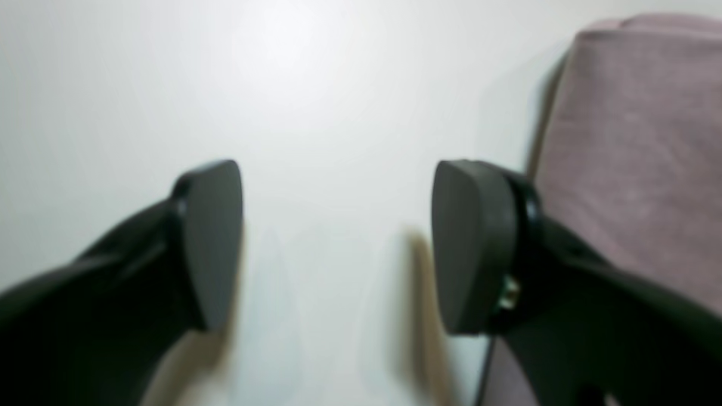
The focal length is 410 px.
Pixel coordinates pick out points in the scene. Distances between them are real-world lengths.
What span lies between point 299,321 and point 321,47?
0.090 metres

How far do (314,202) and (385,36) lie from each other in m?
0.061

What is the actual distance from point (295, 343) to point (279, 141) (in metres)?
0.065

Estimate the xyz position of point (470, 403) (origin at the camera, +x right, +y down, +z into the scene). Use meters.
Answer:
(0.036, 0.066, 0.135)

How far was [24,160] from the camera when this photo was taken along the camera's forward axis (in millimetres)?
117

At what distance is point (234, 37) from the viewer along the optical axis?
131 millimetres

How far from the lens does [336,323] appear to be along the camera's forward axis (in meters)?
0.131

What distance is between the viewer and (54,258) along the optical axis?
0.383 ft

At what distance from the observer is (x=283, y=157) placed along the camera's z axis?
0.132 meters

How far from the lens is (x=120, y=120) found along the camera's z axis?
123 millimetres

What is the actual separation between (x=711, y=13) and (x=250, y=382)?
0.213 m

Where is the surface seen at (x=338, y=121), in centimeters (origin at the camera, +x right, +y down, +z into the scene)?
(-0.8, -2.7, 13.6)

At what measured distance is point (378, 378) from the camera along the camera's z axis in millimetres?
132

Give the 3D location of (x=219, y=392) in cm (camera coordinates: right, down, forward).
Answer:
(-4.4, 5.9, 12.3)

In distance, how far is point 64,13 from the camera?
0.401 ft

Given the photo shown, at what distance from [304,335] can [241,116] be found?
0.239 feet

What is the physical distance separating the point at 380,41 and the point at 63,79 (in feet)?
0.329

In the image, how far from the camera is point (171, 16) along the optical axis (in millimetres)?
128
